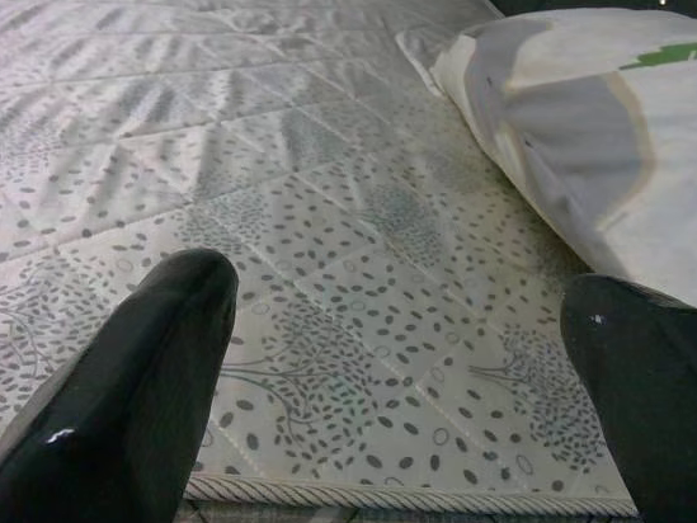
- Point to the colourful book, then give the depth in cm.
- Not in frame.
- Ranking the pillow at (616, 139) and the surface at (296, 104) by distance from the camera, which comes out farther?
- The surface at (296, 104).
- Please determine how far apart the surface at (462, 175) and the surface at (309, 127) are. No need to be exact.
- 16 cm.
